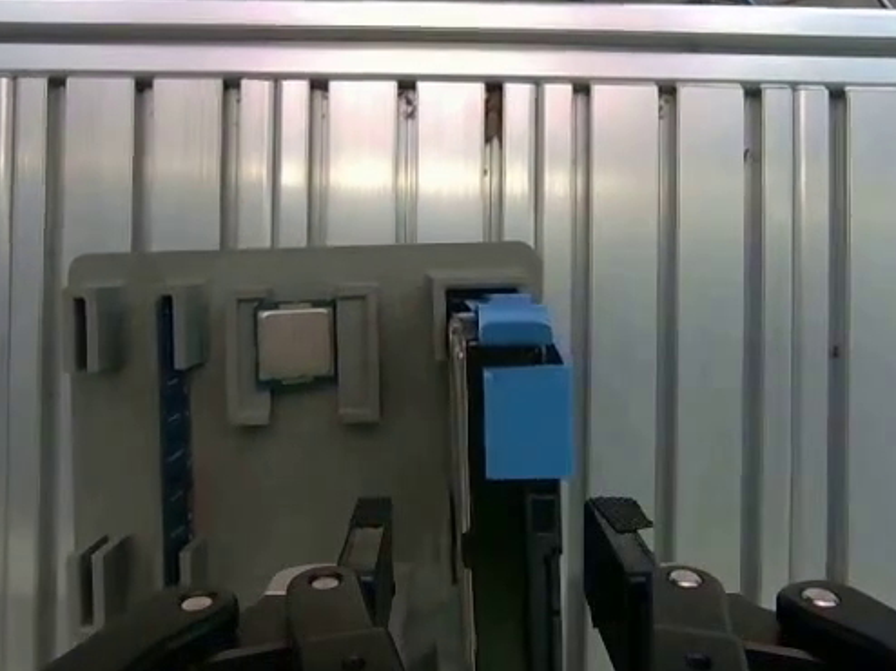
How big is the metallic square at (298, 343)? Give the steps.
Actual size: about 3.1 cm
Edge pixels: (258, 345), (333, 342)
Apparent size = sqrt((333 - 258)^2 + (345 - 342)^2) = 75 px
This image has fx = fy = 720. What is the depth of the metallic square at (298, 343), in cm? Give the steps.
Distance from the camera = focal length * actual size / apparent size = 720 * 3.1 / 75 = 29.8 cm
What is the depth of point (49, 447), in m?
0.324
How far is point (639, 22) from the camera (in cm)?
32.9
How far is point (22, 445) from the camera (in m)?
0.323
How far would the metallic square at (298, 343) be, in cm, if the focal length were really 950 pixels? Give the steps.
Distance from the camera = focal length * actual size / apparent size = 950 * 3.1 / 75 = 39.3 cm
